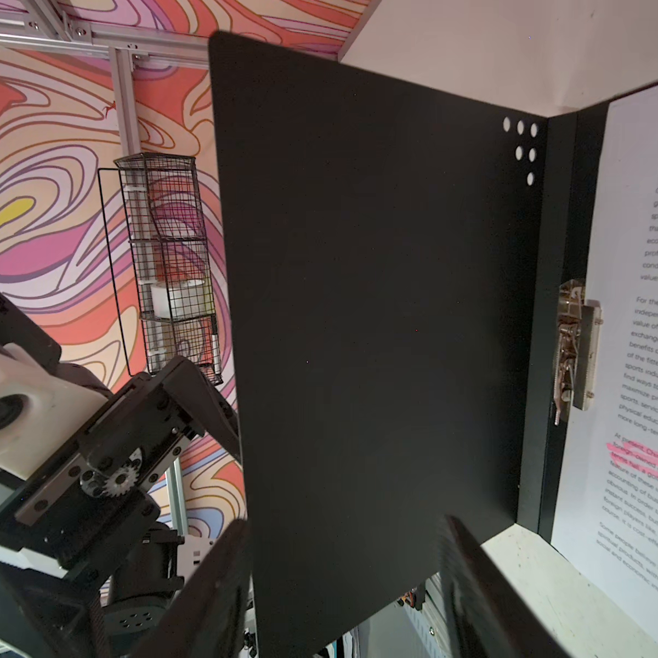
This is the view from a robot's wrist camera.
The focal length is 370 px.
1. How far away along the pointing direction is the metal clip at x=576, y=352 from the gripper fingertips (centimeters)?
Approx. 16.3 cm.
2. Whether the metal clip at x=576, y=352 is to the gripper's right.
yes
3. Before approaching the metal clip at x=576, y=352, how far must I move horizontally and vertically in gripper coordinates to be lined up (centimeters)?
17.0 cm to the right / 4.7 cm down.
